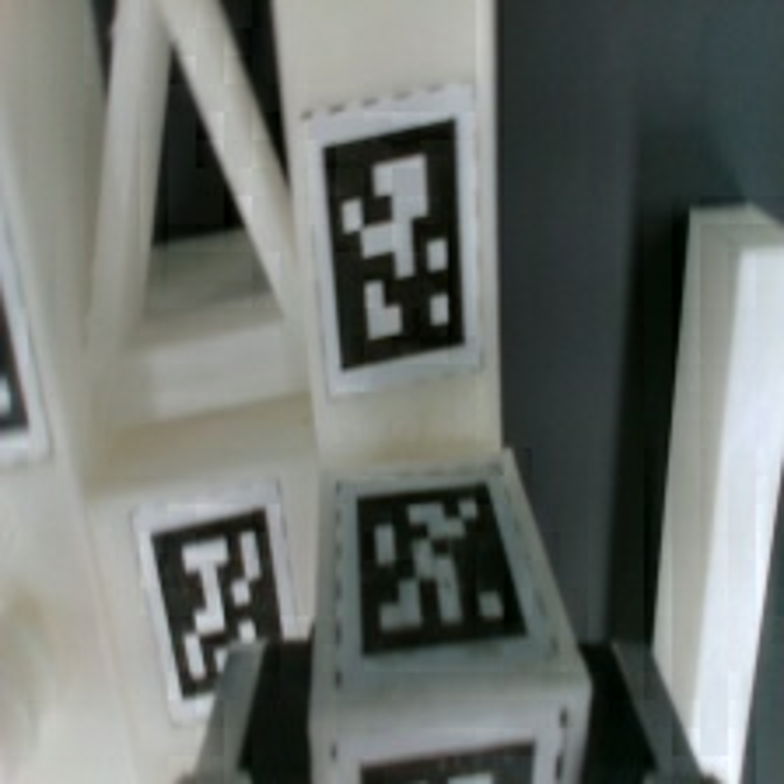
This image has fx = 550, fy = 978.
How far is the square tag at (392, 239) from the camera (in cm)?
11.5
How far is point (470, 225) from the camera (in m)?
0.116
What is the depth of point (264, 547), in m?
0.137
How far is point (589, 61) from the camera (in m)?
0.174
